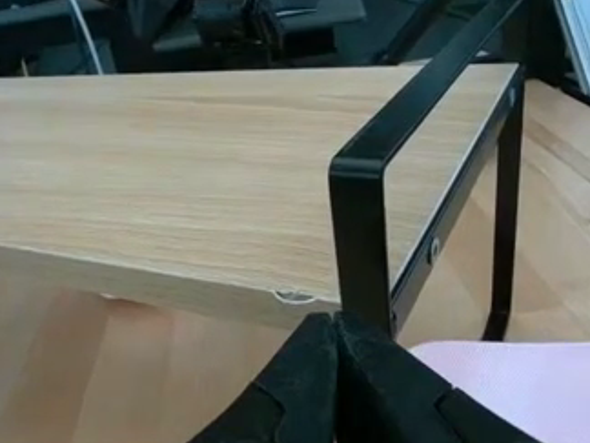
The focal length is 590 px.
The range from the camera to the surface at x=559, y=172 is 505 mm.
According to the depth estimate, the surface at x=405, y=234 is 148 mm from the camera.
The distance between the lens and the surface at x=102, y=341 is 378 mm.
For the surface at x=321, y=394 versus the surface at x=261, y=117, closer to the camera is the surface at x=321, y=394.
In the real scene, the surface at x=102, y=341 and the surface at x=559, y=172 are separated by 390 mm, point to point.
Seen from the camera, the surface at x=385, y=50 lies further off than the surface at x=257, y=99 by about 423 mm.
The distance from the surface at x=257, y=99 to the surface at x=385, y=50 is 465 mm.
